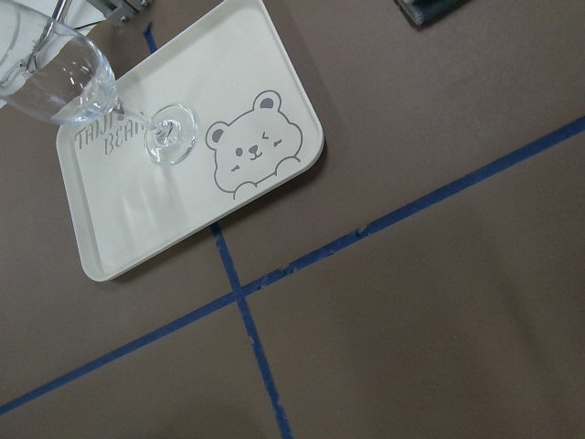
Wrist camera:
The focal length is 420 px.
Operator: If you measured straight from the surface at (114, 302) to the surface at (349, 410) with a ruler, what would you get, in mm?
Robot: 275 millimeters.
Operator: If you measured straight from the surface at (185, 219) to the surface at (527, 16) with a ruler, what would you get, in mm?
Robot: 361 millimeters.
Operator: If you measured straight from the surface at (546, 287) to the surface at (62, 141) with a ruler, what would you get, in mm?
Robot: 541 millimeters.
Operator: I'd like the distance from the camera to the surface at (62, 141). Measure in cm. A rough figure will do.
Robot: 53 centimeters.
